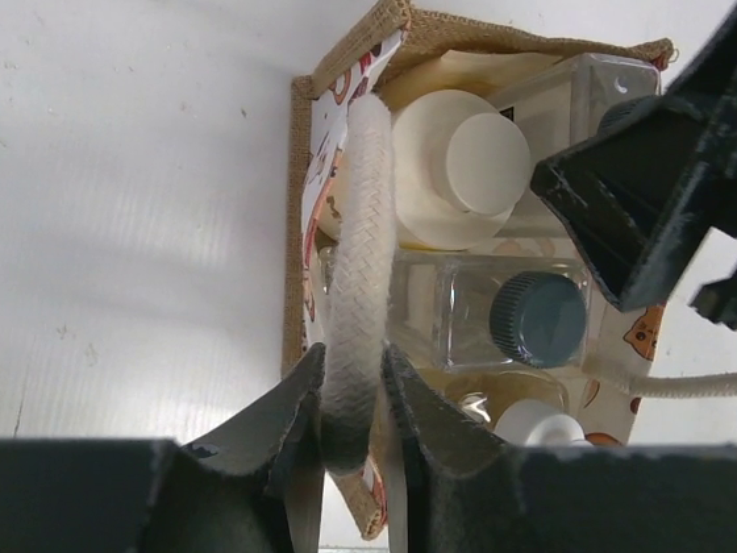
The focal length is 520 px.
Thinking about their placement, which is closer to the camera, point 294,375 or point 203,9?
point 294,375

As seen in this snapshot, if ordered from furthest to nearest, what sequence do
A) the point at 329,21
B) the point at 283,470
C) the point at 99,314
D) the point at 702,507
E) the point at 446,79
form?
the point at 329,21 > the point at 99,314 > the point at 446,79 > the point at 283,470 > the point at 702,507

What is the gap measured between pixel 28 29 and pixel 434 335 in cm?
26.7

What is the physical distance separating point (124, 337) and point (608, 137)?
0.267m

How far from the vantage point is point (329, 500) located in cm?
35.3

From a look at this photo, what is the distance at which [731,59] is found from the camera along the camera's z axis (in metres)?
0.131

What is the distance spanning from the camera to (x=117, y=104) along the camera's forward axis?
28.7 cm

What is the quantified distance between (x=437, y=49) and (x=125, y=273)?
208 millimetres

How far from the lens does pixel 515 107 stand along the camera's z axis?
9.19 inches

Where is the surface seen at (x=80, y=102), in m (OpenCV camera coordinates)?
(-0.158, -0.096, 0.280)

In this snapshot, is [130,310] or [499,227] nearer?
[499,227]

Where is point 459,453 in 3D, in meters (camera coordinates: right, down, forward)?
(0.013, 0.025, 0.073)

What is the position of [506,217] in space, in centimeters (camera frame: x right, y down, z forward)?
(6.1, -2.6, 23.0)

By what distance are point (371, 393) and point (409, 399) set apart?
0.016m

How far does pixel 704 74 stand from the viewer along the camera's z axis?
0.444ft

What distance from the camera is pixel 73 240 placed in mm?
283

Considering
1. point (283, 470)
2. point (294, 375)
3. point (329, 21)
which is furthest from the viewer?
point (329, 21)

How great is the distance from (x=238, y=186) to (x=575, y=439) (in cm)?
23.1

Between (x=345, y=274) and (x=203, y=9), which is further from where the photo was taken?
(x=203, y=9)

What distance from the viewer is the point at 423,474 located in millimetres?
62

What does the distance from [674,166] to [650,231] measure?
2.1 centimetres

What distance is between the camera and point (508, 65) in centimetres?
22.5

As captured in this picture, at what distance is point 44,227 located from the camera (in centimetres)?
27.7
